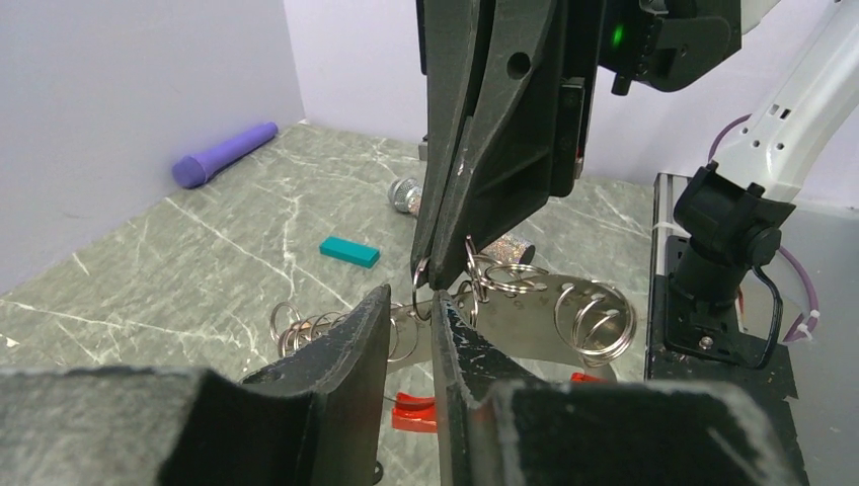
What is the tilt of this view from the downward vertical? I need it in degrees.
52
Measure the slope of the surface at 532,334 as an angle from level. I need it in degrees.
75
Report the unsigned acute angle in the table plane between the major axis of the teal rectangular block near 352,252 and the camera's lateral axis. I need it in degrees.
25
